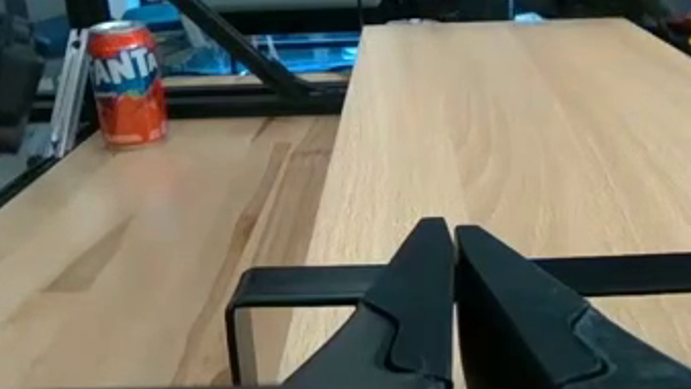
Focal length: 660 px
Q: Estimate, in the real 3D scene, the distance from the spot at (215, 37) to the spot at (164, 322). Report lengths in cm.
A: 41.6 cm.
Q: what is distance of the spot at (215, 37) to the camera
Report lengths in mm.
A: 749 mm.
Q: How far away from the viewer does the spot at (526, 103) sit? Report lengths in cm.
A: 30.3 cm.
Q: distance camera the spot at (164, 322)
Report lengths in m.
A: 0.423 m.
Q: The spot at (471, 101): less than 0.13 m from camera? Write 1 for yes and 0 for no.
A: 0
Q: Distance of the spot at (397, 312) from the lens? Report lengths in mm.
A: 73 mm.
